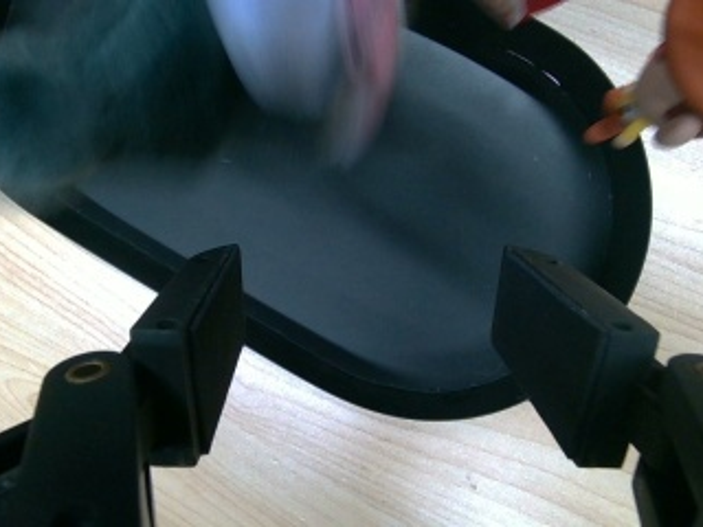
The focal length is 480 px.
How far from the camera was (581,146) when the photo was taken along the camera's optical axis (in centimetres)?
19.3

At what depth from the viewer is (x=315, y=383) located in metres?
0.20

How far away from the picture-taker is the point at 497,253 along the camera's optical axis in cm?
20.0

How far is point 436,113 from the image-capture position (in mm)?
199

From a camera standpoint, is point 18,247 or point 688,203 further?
point 18,247

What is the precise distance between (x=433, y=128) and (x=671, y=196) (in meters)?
0.10

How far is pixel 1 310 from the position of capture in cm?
23.0

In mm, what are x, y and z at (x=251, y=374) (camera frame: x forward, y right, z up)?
(217, -46, -51)

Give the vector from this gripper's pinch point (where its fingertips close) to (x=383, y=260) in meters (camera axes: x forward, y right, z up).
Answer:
(0.092, 0.010, 0.008)

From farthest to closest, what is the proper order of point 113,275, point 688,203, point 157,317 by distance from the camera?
point 113,275, point 688,203, point 157,317

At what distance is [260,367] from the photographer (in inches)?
8.51

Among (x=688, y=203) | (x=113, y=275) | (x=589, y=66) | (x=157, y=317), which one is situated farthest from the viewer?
(x=113, y=275)

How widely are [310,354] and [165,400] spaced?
14.2cm

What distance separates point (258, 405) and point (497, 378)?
10.6 cm

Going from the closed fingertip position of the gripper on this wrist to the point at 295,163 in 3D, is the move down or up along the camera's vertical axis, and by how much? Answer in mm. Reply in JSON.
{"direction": "up", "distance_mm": 50}

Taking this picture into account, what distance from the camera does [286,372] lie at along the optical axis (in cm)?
21.6

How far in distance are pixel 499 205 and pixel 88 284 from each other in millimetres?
192

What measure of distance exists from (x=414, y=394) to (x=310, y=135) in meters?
0.12

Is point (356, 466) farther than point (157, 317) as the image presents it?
Yes

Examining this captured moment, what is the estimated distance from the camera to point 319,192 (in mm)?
206

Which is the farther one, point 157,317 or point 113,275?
point 113,275

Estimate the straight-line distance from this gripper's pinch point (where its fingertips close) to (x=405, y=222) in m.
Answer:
0.10

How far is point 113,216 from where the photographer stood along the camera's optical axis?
218 millimetres

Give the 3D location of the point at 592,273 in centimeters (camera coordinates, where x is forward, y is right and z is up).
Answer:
(19.6, 9.7, -0.4)

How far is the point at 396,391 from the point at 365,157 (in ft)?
0.33

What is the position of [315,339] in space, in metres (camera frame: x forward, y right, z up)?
(0.211, -0.016, -0.033)

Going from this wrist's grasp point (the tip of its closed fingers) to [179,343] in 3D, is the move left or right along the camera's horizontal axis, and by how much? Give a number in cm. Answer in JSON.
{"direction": "left", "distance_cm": 2.9}
